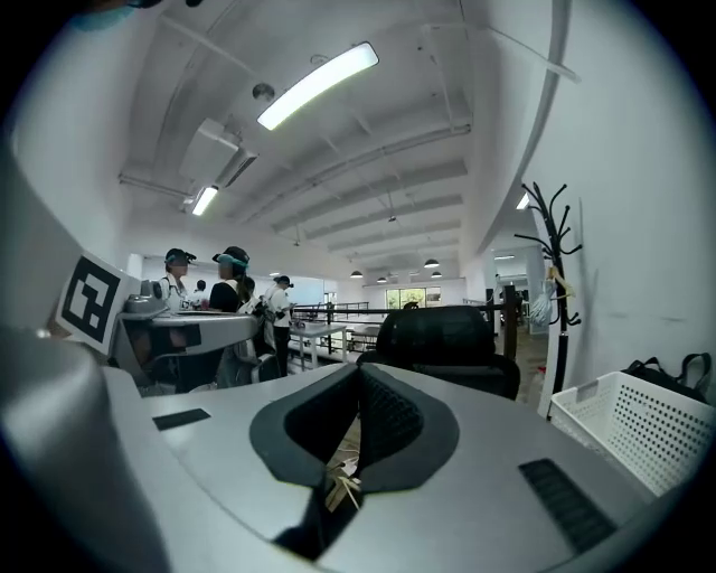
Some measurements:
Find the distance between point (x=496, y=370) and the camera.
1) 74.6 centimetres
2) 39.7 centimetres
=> 2)
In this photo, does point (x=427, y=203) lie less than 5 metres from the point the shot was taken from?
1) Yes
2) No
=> 1)
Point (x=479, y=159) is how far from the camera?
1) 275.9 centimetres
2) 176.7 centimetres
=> 2)
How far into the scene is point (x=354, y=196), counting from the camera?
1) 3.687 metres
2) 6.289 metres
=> 1)
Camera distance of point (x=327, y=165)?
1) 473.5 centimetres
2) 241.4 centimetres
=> 2)
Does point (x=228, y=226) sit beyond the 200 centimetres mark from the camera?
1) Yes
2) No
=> 1)
